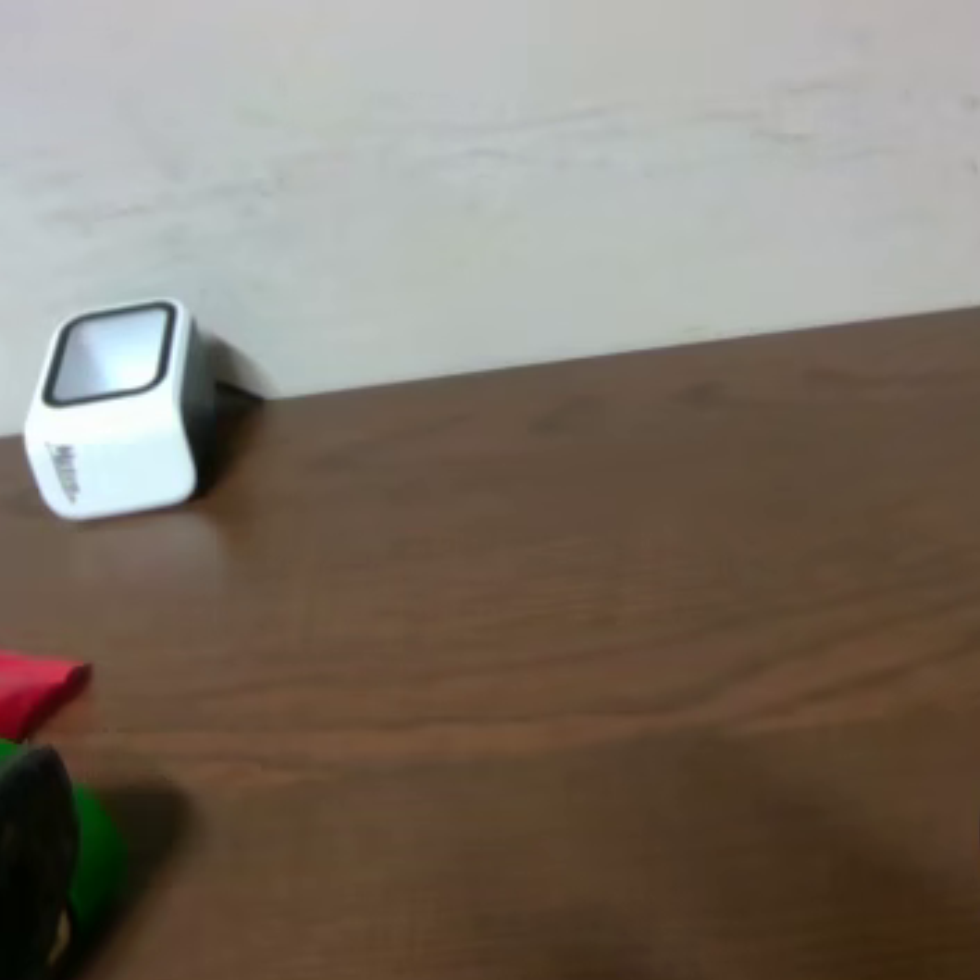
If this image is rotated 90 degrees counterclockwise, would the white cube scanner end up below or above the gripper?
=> below
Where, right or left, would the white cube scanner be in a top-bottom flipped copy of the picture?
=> left
